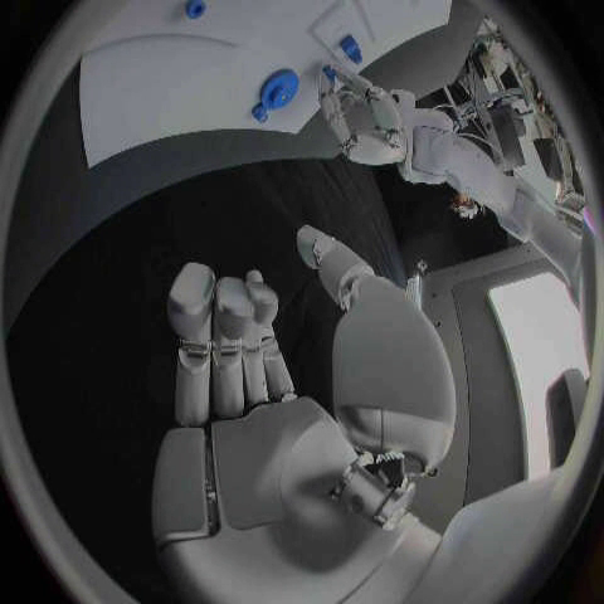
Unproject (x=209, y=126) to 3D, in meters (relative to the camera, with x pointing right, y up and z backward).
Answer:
(-0.122, 0.195, -0.169)

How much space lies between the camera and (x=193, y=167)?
22.5 cm

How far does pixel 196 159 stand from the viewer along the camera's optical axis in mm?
213

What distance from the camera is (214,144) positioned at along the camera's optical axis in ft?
0.689

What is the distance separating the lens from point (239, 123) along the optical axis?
0.666 ft

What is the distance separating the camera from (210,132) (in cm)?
18.2

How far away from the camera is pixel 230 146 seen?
0.245 meters

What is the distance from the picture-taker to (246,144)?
0.267m

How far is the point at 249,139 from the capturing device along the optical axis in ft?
0.849

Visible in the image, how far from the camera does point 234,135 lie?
0.223m

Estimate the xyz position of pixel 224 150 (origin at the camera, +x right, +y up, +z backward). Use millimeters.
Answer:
(-132, 219, -244)
